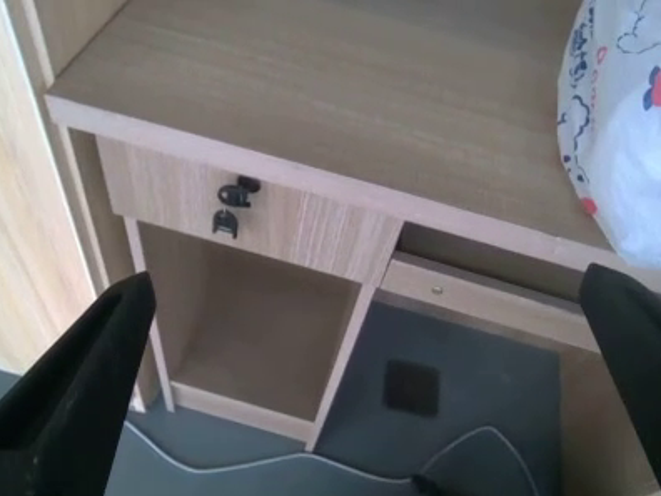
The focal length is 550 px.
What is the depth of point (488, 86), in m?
0.55
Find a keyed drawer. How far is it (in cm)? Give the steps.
Position in the image: (301, 227)
Endpoints: (105, 174), (389, 253)
Apparent size = sqrt((389 - 105)^2 + (253 - 174)^2) = 295 px
Actual size: about 28.8 cm
Distance from the camera = focal length * actual size / apparent size = 550 * 28.8 / 295 = 53.7 cm
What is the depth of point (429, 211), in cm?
45.5
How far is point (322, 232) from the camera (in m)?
0.53
